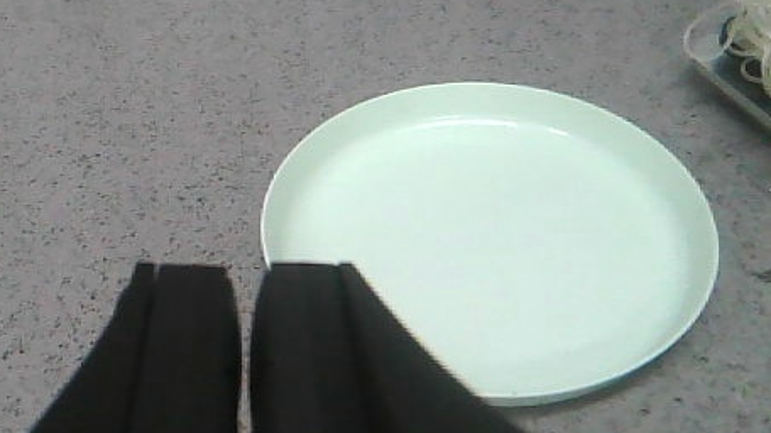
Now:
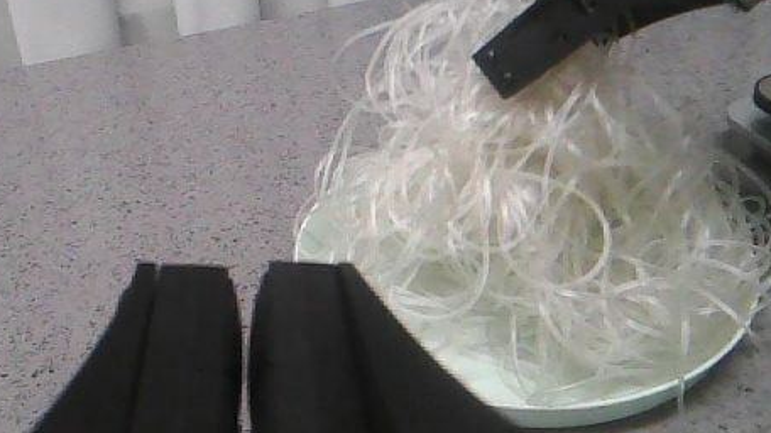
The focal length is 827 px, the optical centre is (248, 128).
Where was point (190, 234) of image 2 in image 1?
[153, 193]
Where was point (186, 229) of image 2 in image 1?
[150, 187]
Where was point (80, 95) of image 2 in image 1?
[29, 25]
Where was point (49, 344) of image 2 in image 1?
[18, 321]
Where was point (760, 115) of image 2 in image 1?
[724, 58]
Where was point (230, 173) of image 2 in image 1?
[192, 119]
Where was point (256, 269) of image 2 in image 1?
[222, 232]
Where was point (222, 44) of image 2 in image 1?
out of view
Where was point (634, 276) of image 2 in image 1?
moved
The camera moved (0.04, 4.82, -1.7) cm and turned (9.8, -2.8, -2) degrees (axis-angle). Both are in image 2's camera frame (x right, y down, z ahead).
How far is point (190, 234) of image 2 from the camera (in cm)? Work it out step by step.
Match in image 1: (153, 193)
Lens distortion: small
With the camera's turn undone = (153, 193) rotated by (-9.8, 2.8, 2) degrees = (187, 335)
Shift in y = 335 - 234 = 101 px
Pixels from centre = 335 - 128 = 207 px
Depth = (focal length · move down - pixels from centre · move ahead) / shift = (827 · 4.82 - 207 · (-1.7)) / 101 = (3986.14 - (-351.9)) / 101 = 4338.04 / 101 = 43.0 cm
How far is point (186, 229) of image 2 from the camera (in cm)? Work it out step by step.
Match in image 1: (150, 187)
Lens distortion: small
With the camera's turn undone = (150, 187) rotated by (-9.8, 2.8, 2) degrees = (184, 329)
Shift in y = 329 - 229 = 100 px
Pixels from centre = 329 - 128 = 201 px
Depth = (focal length · move down - pixels from centre · move ahead) / shift = (827 · 4.82 - 201 · (-1.7)) / 100 = (3986.14 - (-341.7)) / 100 = 4327.84 / 100 = 43.3 cm
